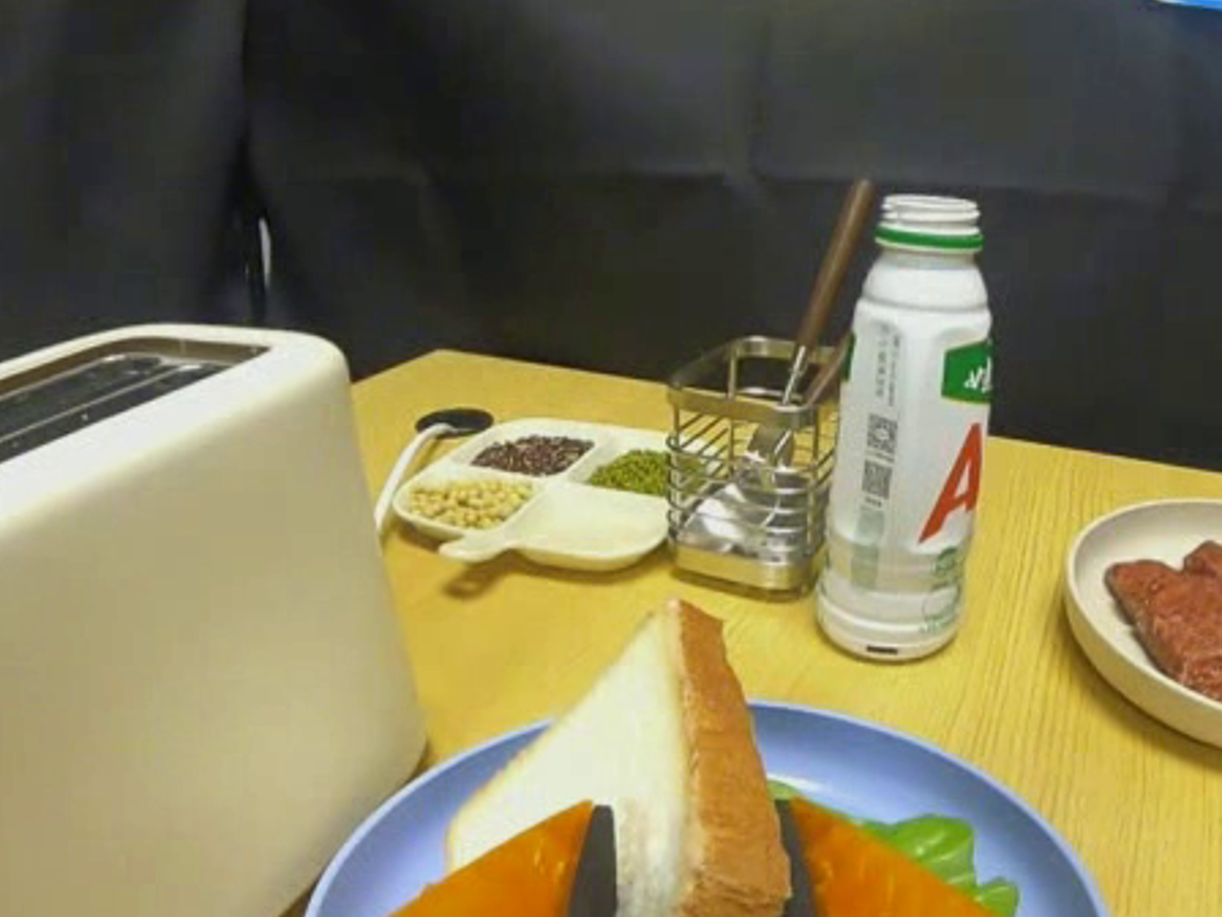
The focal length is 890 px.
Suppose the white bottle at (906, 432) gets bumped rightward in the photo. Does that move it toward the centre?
No

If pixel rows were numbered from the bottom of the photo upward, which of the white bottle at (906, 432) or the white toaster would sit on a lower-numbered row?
The white toaster

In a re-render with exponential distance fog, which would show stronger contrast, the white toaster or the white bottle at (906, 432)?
The white toaster

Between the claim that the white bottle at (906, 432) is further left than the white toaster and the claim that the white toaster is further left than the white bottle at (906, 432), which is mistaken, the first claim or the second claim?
The first claim

